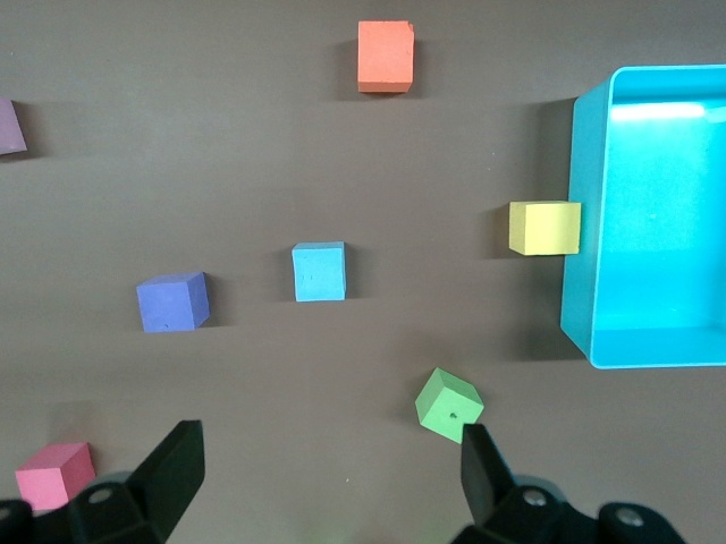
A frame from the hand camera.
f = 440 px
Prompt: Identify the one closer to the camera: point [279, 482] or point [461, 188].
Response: Point [461, 188].

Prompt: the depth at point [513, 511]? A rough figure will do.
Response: 10 centimeters.

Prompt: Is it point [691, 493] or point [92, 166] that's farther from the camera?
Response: Point [691, 493].

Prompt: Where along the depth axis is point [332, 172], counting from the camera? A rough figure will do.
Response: 55 centimeters.

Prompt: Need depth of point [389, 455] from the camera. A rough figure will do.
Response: 63 centimeters.

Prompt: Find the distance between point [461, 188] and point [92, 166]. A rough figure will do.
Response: 47 centimeters.

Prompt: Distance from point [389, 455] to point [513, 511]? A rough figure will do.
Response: 57 centimeters.

